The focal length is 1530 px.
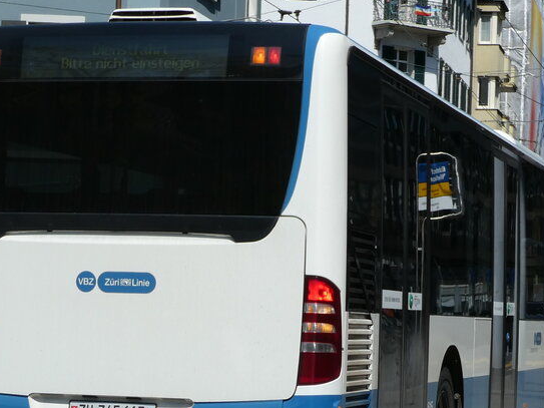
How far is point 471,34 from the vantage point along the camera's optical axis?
2758 inches

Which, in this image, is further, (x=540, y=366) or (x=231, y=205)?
(x=540, y=366)

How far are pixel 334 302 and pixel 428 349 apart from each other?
7.21 feet

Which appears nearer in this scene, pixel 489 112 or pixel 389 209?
pixel 389 209

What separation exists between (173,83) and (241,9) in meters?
30.0

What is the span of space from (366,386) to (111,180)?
194cm

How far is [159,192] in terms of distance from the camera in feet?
29.3

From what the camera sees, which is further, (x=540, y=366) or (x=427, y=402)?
(x=540, y=366)

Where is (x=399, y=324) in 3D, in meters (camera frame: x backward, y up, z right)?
(-9.81, -0.77, 0.82)

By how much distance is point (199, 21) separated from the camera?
926 centimetres

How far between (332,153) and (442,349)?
2.96m

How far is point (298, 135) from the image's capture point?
8.71 metres

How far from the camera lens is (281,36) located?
8869 millimetres

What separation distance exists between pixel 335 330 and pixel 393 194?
1330 millimetres

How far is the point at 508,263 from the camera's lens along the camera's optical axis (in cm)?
1400

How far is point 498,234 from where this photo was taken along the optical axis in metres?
13.5

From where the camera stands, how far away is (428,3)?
57.6 meters

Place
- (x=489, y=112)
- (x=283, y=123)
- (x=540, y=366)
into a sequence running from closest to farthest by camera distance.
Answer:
(x=283, y=123)
(x=540, y=366)
(x=489, y=112)

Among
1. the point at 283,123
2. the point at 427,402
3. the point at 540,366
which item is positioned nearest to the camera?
the point at 283,123

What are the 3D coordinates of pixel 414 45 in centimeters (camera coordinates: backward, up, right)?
(-5807, 599, 538)

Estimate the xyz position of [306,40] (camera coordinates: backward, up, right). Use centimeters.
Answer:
(-883, 94, 20)

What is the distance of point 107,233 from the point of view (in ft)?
29.5

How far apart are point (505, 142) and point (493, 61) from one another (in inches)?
2306
